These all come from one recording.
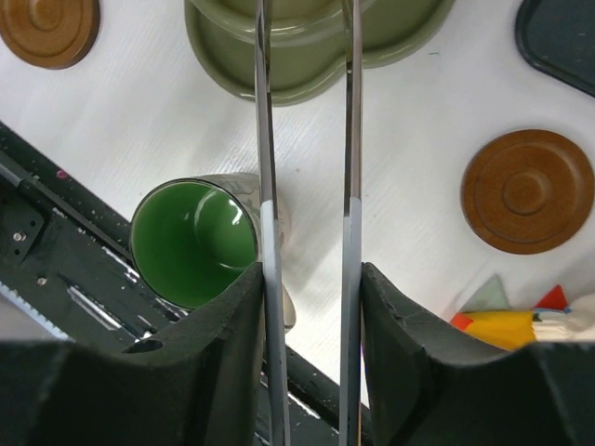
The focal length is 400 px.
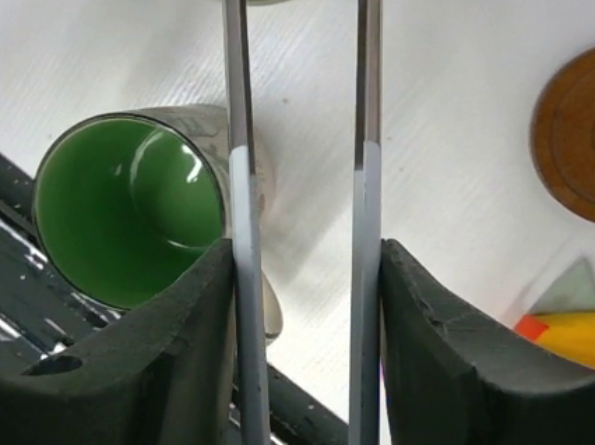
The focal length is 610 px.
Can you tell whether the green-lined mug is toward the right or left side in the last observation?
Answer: Left
